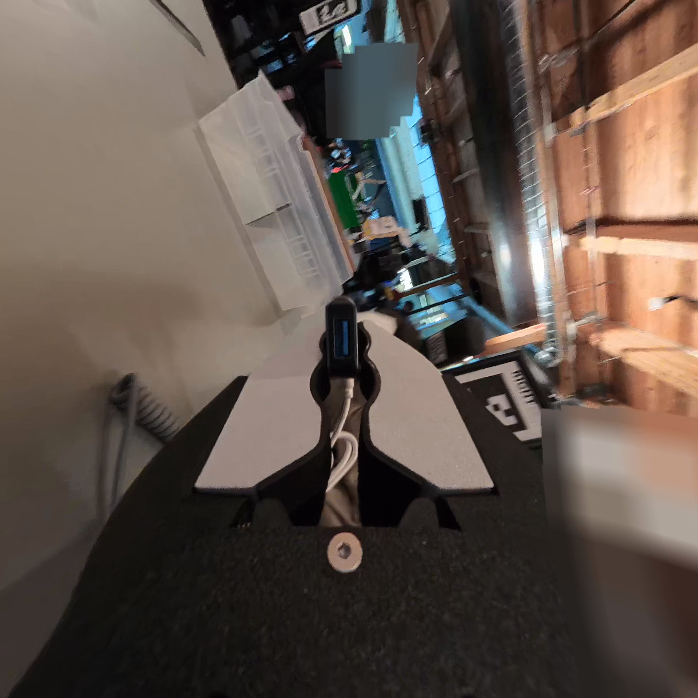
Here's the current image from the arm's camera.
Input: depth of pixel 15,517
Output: Pixel 15,517 sits about 0.12 m away.
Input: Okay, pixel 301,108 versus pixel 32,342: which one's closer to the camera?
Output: Looks like pixel 32,342.
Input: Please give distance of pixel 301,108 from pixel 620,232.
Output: Best guess: 3.31 m.
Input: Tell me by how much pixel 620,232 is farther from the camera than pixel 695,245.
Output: Depth difference is 0.79 m.
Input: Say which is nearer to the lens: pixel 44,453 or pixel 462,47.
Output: Pixel 44,453 is nearer the lens.
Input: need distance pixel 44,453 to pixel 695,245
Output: roughly 3.53 m
